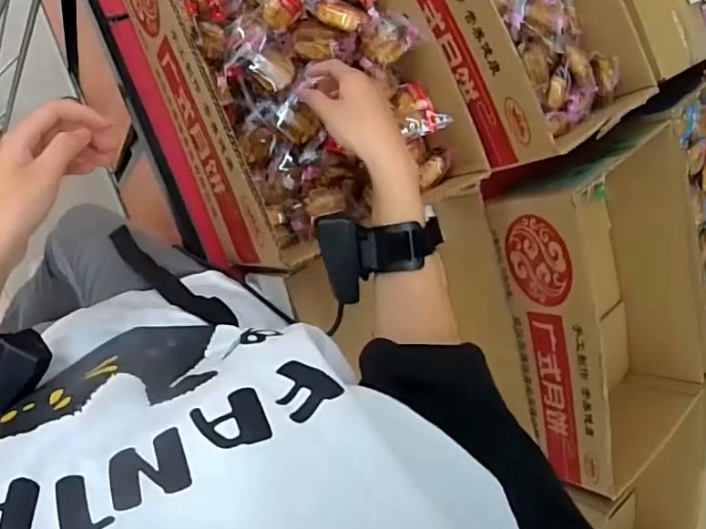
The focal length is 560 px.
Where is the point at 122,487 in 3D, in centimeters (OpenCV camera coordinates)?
(-8.8, 9.4, 20.5)

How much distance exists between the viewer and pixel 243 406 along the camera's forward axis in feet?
0.773

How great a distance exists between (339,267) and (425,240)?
0.243 ft

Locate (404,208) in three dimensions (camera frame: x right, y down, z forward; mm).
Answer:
(40, -41, 423)

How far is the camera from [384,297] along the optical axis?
1.450ft

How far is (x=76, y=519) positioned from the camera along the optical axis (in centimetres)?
19.1

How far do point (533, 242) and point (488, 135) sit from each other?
12.7 centimetres

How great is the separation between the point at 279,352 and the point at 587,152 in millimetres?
533

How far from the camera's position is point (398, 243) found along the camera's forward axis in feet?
1.405

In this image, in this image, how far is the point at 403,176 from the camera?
42.4 centimetres

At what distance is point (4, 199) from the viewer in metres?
0.284

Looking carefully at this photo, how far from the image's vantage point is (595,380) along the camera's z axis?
0.586 m

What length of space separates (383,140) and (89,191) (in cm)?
100.5

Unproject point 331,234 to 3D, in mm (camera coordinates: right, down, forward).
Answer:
(-18, -24, 445)

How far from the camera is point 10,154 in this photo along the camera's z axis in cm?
28.9

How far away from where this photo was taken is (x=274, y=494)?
7.95 inches
